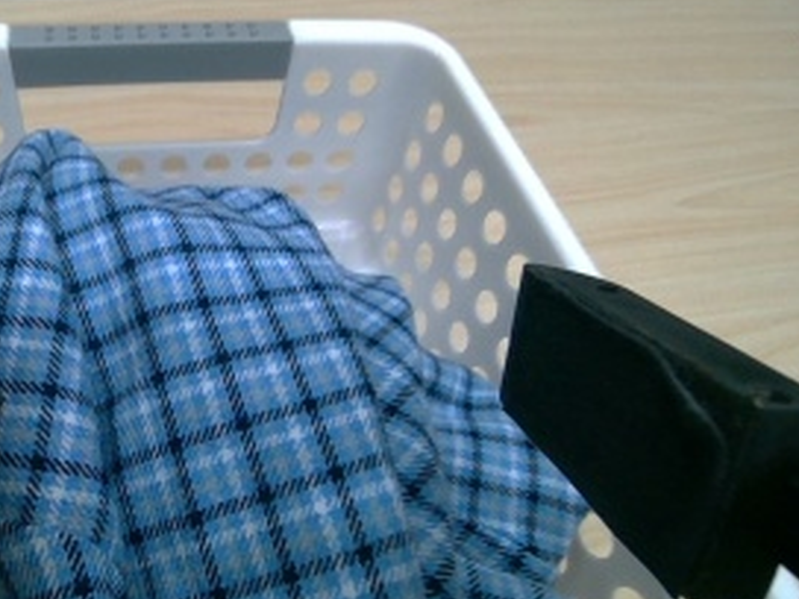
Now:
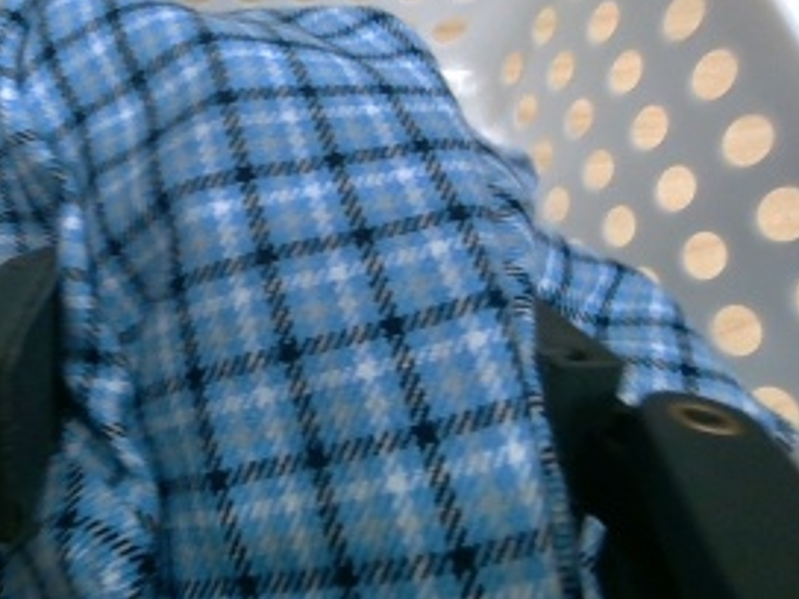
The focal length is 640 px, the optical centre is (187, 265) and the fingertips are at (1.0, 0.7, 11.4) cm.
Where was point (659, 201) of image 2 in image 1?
[478, 317]
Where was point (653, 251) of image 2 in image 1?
[480, 354]
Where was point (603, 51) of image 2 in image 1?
[432, 208]
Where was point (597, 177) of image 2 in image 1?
[441, 300]
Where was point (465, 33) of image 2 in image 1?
[341, 193]
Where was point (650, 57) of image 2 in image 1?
[459, 214]
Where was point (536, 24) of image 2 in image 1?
[390, 186]
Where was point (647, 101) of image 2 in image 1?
[462, 244]
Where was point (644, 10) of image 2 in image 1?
[451, 181]
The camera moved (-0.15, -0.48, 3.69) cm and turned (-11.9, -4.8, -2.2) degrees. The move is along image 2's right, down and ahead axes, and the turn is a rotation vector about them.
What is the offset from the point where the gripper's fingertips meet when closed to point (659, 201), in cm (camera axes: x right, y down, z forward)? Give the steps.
Same point in image 1: (478, 317)
Lens distortion: small
Corrected for the turn = (478, 317) rotated by (11.9, 4.8, 2.2) degrees = (547, 196)
Disparity in x = 547 - 659 = -112 px
Pixels from centre = 547 - 187 = 360 px
Depth = (focal length * move right - pixels from centre * move ahead) / disparity = (640 * (-0.15) - 360 * 3.69) / (-112) = (-96 - 1328.4) / (-112) = -1424.4 / (-112) = 12.7 cm
Right of the camera ≈ 9.5 cm
Down from the camera ≈ -1.3 cm
Offset = (right, down, depth) - fingertips = (9.5, -1.3, 12.7) - (1.0, 0.7, 11.4) = (8.5, -2.0, 1.3) cm
Between the fingers? no
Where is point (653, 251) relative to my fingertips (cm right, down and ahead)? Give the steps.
Same point in image 1: (480, 354)
Lens distortion: small
Corrected for the turn = (480, 354) rotated by (11.9, 4.8, 2.2) degrees = (543, 234)
Disparity in x = 543 - 653 = -110 px
Pixels from centre = 543 - 187 = 356 px
Depth = (focal length * move right - pixels from centre * move ahead) / disparity = (640 * (-0.15) - 356 * 3.69) / (-110) = (-96 - 1313.64) / (-110) = -1409.64 / (-110) = 12.8 cm
Right of the camera = (x - centre x) * depth / focal length = (653 - 187) * 12.8 / 640 = 9.3 cm
Down from the camera = (y - centre y) * depth / focal length = (251 - 265) * 12.8 / 640 = -0.3 cm
Offset = (right, down, depth) - fingertips = (9.3, -0.3, 12.8) - (1.0, 0.7, 11.4) = (8.3, -1.0, 1.4) cm
Between the fingers? no
